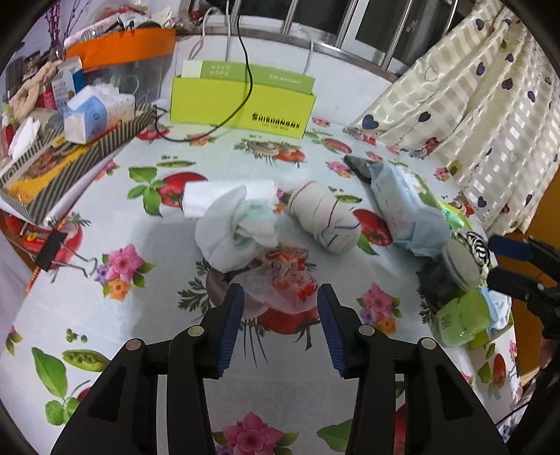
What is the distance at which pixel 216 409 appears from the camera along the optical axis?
0.10 m

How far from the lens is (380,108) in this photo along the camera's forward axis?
467 mm

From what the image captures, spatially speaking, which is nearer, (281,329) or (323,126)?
(281,329)

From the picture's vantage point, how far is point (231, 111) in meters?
0.34

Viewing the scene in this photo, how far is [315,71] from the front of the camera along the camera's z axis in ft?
1.42

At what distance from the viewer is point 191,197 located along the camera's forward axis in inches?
7.81

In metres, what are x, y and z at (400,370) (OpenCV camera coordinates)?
(0.048, 0.053, 0.062)

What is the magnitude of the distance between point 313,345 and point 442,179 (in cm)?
59.0

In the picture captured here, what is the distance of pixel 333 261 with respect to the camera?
214 mm

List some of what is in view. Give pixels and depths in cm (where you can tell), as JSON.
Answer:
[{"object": "tablecloth", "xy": [116, 217], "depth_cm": 18.0}, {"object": "big green box", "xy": [204, 98], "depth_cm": 31.7}, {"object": "striped box", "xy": [70, 161]}, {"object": "heart-print curtain", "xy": [483, 115]}, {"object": "thin crinkly bag", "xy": [287, 283], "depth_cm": 18.2}, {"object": "phone", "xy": [357, 166], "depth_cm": 36.1}]

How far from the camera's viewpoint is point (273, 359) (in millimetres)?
139

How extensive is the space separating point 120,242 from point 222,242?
4.41 inches

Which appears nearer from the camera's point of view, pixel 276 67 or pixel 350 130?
pixel 276 67

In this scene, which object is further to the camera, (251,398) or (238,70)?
(238,70)

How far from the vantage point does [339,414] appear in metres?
0.12

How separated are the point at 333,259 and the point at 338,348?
0.15 m

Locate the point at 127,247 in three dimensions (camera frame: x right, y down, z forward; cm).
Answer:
(-14.0, 1.2, 16.5)

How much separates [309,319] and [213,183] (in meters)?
0.16
